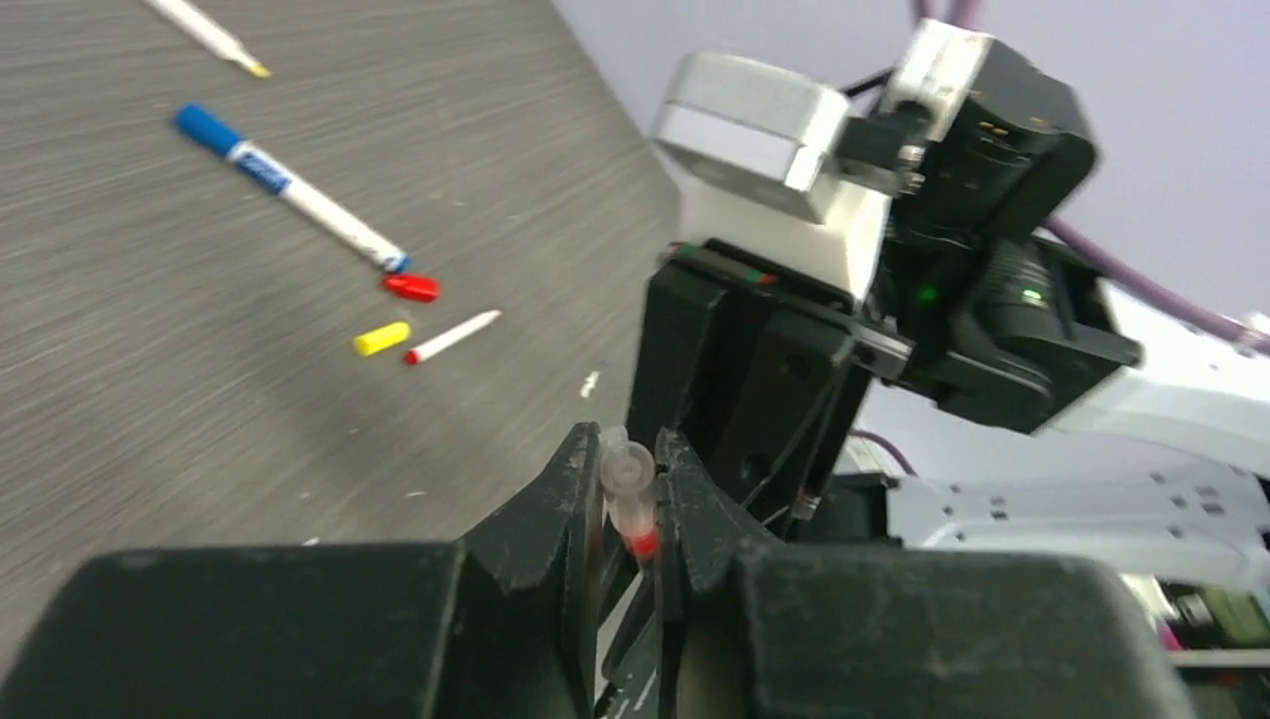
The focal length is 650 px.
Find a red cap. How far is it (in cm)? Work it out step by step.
Location: (417, 288)
Edges: (383, 281), (439, 292)
Span in the image = sqrt((439 - 383)^2 + (292 - 281)^2) = 57 px
True span: about 3.5 cm
Depth = focal length * true span / span in the image = 650 * 3.5 / 57 = 39.9 cm
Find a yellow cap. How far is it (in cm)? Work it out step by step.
Location: (390, 336)
Edges: (357, 348), (409, 327)
Span in the image = sqrt((409 - 357)^2 + (348 - 327)^2) = 56 px
True span: about 3.4 cm
Depth = focal length * true span / span in the image = 650 * 3.4 / 56 = 39.5 cm
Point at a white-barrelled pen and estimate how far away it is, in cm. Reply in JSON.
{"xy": [482, 321], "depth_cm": 44.8}
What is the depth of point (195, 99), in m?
0.37
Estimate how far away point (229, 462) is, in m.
0.32
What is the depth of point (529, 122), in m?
0.56
